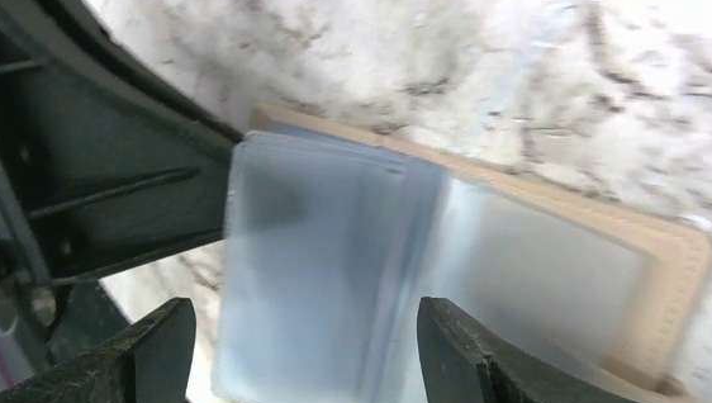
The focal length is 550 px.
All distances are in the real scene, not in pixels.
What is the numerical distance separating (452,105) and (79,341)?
0.29m

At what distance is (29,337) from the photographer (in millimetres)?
382

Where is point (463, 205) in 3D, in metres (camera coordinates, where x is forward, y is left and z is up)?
(0.177, -0.034, -0.002)

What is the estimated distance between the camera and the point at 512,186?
6.57 inches

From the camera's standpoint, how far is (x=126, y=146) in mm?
153

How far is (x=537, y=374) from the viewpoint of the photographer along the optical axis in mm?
90

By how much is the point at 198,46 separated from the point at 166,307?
14.8 cm

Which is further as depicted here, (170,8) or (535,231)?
(170,8)

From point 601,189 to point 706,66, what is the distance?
0.04 m

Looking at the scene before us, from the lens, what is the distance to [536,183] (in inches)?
6.41

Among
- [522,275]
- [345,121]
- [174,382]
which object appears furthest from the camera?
[345,121]

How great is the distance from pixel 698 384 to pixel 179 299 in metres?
0.14

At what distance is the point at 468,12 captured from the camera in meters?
0.17

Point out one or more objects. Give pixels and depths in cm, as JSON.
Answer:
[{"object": "lifted sleeves", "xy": [324, 262], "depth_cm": 18.2}]

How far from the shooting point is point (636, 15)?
5.67 inches

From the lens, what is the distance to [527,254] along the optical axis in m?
0.17

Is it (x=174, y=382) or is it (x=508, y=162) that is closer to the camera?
(x=174, y=382)

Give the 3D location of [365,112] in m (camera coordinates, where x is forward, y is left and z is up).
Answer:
(0.195, -0.003, 0.031)
